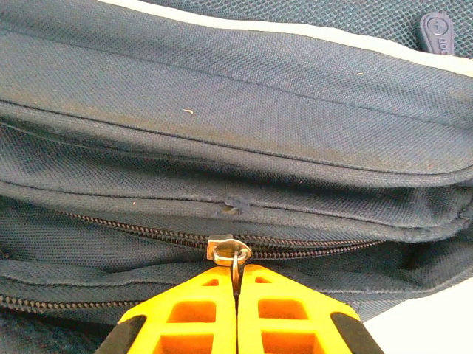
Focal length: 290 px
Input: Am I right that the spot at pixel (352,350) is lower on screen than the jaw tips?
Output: Yes.
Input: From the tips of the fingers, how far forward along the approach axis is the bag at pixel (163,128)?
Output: The forward offset of the bag from the gripper's fingertips along the gripper's pointing direction is 1.6 cm.
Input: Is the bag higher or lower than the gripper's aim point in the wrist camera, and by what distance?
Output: The up/down offset of the bag from the tool axis, in the tool frame, is 4.6 cm up.
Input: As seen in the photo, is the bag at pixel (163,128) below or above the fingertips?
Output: The bag at pixel (163,128) appears above the fingertips in the photo.
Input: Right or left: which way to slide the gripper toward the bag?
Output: To grasp the bag, the jaws have to slide left.
